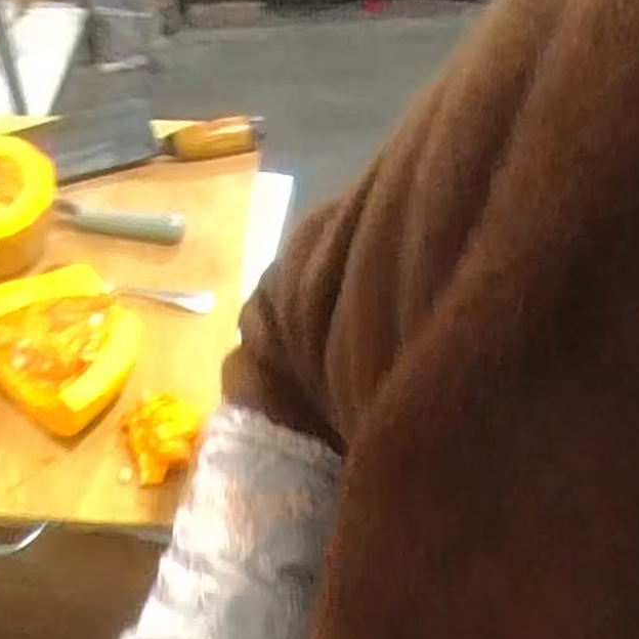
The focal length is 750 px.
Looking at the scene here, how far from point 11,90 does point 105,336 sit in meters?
1.570

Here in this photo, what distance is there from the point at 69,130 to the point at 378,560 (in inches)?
26.38

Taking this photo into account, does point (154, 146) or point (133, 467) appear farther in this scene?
point (154, 146)

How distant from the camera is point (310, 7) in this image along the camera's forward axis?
2600 millimetres

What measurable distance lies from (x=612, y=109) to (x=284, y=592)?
218 millimetres

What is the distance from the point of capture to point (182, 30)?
2.469 meters

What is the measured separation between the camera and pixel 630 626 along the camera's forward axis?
145 millimetres

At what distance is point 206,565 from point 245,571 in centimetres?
1.9

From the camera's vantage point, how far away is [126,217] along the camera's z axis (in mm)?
661

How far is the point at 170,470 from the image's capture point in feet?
1.666

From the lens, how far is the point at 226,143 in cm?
74.5

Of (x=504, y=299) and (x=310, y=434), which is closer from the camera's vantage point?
(x=504, y=299)

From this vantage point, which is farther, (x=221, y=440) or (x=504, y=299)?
(x=221, y=440)

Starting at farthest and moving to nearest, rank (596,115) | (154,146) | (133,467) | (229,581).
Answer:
(154,146) → (133,467) → (229,581) → (596,115)

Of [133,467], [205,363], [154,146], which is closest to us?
[133,467]

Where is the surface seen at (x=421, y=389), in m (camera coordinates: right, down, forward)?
(0.023, 0.016, 0.175)

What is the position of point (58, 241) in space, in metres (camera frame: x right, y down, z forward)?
(-0.229, -0.068, 0.652)

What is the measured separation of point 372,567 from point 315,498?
12.2 centimetres

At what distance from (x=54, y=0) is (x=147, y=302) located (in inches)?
78.27

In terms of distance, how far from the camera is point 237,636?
0.930ft

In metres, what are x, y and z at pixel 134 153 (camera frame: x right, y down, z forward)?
(-0.180, -0.160, 0.737)

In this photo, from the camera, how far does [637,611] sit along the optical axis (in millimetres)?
144

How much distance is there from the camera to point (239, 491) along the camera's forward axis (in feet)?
1.034
